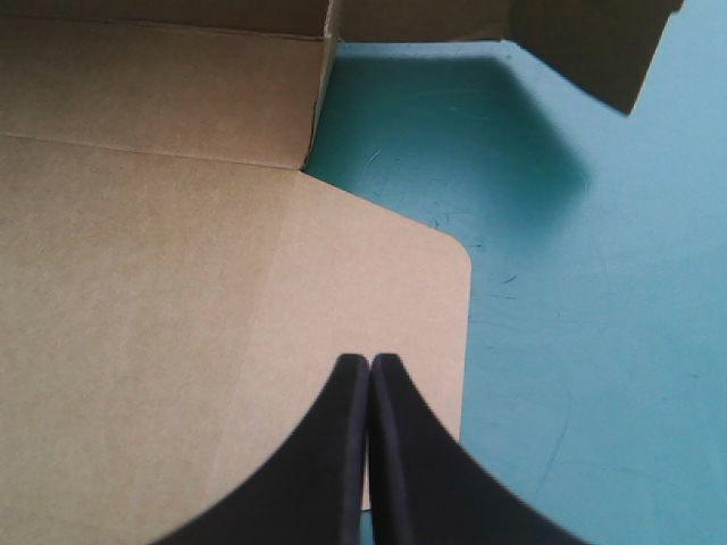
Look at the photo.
- Find the distance between the lid at (172,285) and the camera. I need it in cm. Number only.
= 27.0
- Give me the range from the camera to the spot at pixel (617,282). I need it in cm. Number only.
= 27.3
- Does the spot at pixel (492,281) appear closer to the camera than the spot at pixel (92,21) in this picture?
= Yes
- What depth would a depth sensor at the camera report for the spot at pixel (280,58) (cm)? Number only.
= 34.3
- Answer this for the image: the spot at pixel (671,74) closer to the camera than the spot at pixel (487,363)?
= No
- Give the depth of the spot at pixel (31,316) relative to the camera. I need it in cm. Number only.
= 26.3
